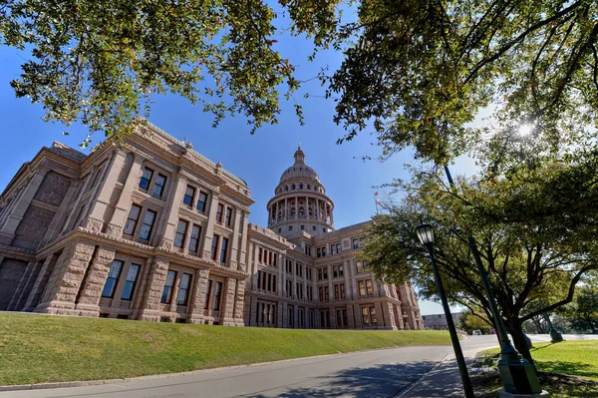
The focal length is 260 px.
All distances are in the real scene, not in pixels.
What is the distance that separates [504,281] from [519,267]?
4.26m

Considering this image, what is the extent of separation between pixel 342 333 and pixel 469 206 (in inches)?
880

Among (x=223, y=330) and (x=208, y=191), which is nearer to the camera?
(x=223, y=330)

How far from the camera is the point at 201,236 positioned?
977 inches

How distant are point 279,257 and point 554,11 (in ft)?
132

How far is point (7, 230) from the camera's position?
20375 mm

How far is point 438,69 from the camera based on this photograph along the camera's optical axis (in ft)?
20.7

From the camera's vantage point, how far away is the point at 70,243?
17438 millimetres

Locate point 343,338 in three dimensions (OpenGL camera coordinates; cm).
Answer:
(422, -1326, -2506)

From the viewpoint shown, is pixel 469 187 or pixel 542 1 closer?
pixel 542 1

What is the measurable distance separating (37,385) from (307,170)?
7008 centimetres

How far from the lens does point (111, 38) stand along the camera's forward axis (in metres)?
6.93

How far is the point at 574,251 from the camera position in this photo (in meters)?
9.91

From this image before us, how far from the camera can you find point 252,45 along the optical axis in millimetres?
7066

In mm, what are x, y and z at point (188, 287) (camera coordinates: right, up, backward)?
(-9314, -7502, -22297)

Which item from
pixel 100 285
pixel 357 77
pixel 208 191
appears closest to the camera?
pixel 357 77

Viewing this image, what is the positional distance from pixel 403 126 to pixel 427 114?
0.69 m

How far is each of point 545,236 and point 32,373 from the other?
16.6 m

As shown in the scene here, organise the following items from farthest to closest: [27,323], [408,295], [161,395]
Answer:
[408,295], [27,323], [161,395]

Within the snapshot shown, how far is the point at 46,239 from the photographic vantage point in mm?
21594

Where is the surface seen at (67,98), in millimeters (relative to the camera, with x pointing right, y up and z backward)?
(-6815, 2961, -7754)

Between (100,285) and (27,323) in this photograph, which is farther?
(100,285)

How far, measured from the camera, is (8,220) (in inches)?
820
